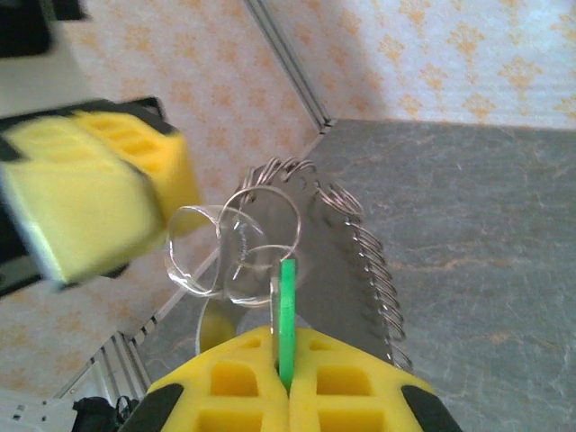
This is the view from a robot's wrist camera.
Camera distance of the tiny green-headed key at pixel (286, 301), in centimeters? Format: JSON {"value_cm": 6.7}
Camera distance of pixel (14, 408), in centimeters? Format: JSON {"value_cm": 40.3}
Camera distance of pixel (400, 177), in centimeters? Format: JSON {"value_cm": 64.3}
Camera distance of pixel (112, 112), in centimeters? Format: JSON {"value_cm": 12.9}
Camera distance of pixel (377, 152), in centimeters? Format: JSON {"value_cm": 72.7}
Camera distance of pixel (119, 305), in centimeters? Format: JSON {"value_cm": 77.5}
